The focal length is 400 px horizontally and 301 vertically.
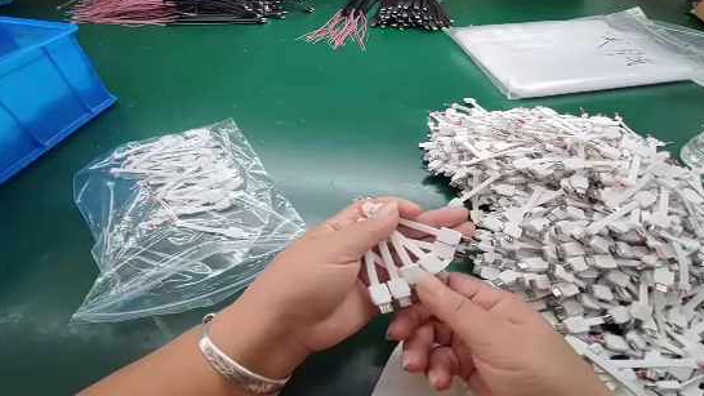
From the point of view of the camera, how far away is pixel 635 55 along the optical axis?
57.5 centimetres

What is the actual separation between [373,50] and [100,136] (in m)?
0.420

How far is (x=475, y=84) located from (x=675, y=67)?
288 mm

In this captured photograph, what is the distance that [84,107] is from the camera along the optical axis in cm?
45.1

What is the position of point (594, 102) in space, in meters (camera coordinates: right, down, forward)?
(0.324, -0.172, 0.520)

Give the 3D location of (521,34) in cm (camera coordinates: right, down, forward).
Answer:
(27.7, -35.4, 60.1)

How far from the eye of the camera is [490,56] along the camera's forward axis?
22.06 inches

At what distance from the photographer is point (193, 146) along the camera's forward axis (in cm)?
43.3

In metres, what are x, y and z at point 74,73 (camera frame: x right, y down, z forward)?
(-0.313, -0.185, 0.414)

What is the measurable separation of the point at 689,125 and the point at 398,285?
0.554 meters

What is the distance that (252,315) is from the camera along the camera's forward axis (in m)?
0.224

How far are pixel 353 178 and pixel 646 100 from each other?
16.89 inches

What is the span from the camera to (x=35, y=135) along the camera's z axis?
0.412m

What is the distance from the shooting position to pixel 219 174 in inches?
16.02

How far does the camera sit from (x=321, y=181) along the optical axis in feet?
1.357

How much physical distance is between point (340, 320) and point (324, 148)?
0.260 m

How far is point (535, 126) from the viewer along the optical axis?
0.355 metres
